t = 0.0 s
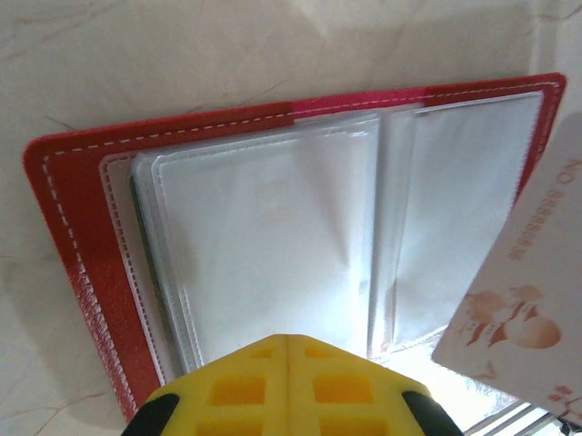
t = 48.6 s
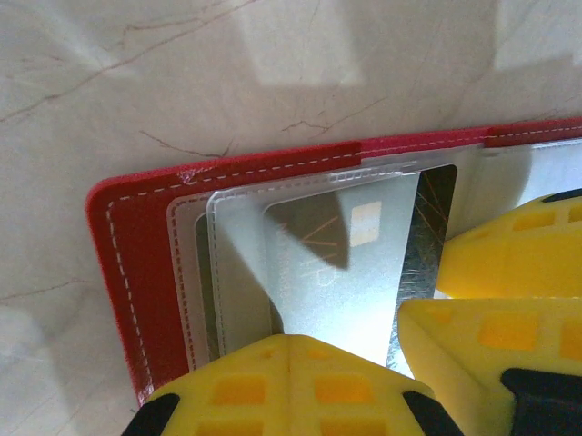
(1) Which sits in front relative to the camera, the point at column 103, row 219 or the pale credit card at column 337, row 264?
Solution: I'd say the point at column 103, row 219.
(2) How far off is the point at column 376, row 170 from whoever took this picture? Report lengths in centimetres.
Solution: Maybe 8.7cm.
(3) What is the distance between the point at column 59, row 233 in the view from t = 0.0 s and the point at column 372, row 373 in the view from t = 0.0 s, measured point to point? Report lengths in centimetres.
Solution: Approximately 7.3cm.
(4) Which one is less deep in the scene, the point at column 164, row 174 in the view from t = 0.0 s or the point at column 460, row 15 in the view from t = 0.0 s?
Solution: the point at column 164, row 174 in the view from t = 0.0 s
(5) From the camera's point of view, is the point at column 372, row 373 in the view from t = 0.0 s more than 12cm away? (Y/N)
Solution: N
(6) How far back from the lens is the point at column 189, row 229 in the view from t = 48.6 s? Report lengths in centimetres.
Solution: I'd say 7.4cm.
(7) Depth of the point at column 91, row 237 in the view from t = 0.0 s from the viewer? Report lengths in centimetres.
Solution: Roughly 8.2cm from the viewpoint.
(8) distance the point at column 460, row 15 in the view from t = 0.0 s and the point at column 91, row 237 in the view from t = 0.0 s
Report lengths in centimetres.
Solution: approx 11.7cm
